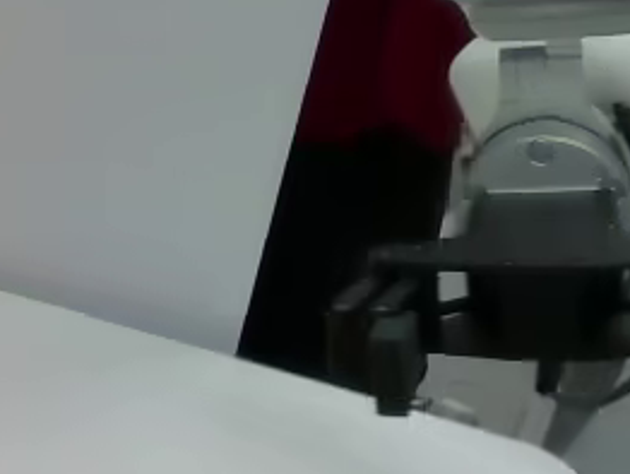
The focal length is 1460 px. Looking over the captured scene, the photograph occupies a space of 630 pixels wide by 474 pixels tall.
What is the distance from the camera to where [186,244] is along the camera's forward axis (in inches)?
33.97

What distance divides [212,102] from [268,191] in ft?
0.202

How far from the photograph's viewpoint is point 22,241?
2.832ft

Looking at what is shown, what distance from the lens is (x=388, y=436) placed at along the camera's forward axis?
78.7 centimetres

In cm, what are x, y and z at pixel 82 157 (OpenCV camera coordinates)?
(-13.6, -4.6, 85.2)

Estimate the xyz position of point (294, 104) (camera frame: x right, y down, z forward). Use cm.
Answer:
(-1.1, -7.6, 84.5)

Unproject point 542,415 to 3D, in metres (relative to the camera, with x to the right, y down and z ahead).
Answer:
(0.330, 0.258, 2.211)

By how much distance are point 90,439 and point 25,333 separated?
0.134m

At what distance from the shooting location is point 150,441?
68.6 centimetres

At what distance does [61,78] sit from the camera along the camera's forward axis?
84.2 cm

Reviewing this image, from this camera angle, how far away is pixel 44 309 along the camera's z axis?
0.836m

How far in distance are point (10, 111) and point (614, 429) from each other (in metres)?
1.441

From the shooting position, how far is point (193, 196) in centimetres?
85.6

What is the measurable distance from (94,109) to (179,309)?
0.424ft

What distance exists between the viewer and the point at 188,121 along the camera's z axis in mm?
846

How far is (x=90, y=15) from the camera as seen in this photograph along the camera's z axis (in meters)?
0.833
